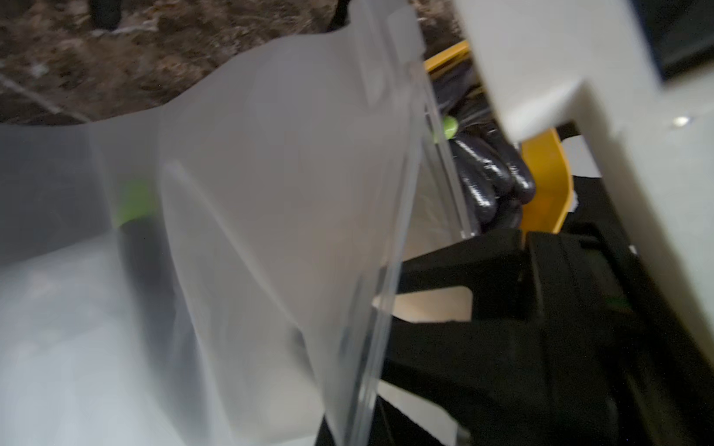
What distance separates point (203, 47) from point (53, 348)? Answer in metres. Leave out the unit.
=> 0.214
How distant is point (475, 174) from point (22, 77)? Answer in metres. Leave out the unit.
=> 0.372
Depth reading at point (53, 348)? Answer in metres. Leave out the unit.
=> 0.146
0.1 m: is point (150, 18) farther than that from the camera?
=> yes
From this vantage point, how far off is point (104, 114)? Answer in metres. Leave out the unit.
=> 0.189
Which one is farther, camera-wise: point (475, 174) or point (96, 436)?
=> point (475, 174)
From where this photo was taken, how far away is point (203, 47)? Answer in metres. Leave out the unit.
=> 0.230
